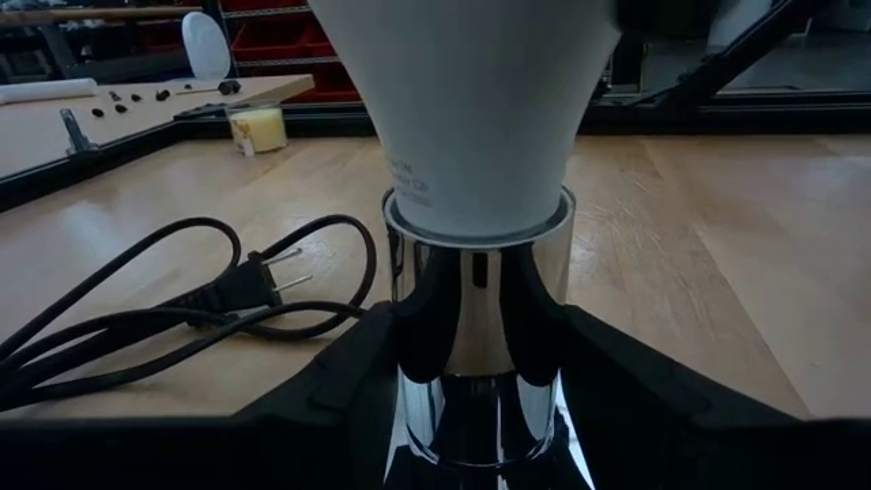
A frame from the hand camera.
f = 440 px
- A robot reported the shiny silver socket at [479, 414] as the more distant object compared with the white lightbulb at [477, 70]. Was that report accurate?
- Yes
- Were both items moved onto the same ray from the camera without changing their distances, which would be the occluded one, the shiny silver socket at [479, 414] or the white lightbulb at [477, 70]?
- The shiny silver socket
